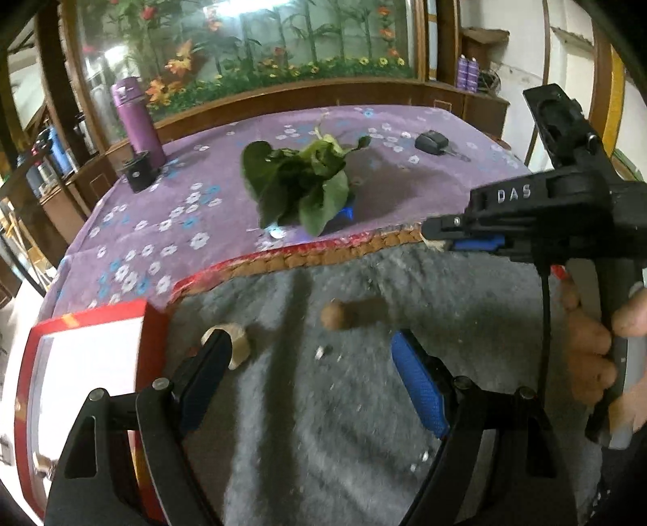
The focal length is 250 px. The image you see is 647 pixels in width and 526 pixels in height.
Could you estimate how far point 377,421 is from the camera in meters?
0.125

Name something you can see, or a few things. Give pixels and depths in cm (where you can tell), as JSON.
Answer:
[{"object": "small brown round fruit", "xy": [332, 316], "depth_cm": 15.9}, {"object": "red-rimmed white tray", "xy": [93, 352]}, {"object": "purple floral cloth", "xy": [170, 226], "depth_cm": 28.2}, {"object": "purple bottle", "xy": [135, 117], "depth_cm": 33.9}, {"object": "key fob", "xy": [432, 142], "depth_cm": 32.5}]

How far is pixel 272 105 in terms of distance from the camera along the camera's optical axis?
1013 millimetres

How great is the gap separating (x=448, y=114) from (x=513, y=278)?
20.05 inches

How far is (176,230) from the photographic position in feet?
0.902

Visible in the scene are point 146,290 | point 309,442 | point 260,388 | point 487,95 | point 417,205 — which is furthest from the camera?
point 487,95

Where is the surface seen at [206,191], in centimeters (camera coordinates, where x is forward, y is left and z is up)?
(32.7, 15.1, 10.6)

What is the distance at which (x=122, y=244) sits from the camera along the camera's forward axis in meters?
0.275

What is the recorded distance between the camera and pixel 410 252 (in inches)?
7.87

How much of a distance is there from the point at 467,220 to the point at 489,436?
0.145 m

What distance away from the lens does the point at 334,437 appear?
0.398 ft

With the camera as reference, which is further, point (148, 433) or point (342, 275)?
point (342, 275)

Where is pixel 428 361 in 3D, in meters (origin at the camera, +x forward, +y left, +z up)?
(0.082, -0.045, -0.037)

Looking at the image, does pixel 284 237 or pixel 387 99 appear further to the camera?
pixel 387 99

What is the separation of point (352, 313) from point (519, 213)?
0.417ft

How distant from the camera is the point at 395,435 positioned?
0.117 m

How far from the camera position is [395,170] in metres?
0.307

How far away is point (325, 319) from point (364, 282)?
0.049m
